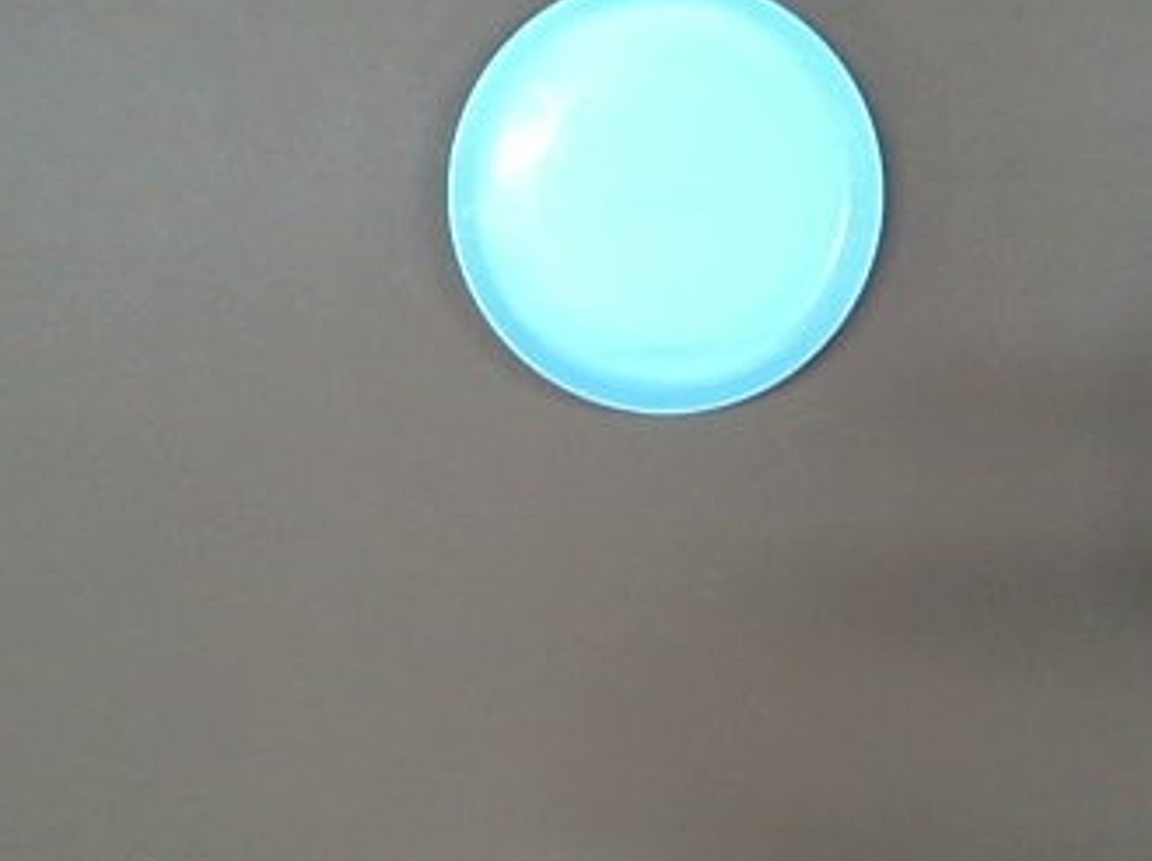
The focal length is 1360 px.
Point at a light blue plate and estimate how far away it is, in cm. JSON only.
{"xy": [667, 152], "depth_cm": 59.1}
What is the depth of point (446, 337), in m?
0.61
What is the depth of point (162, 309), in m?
0.61
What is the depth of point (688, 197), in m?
0.59
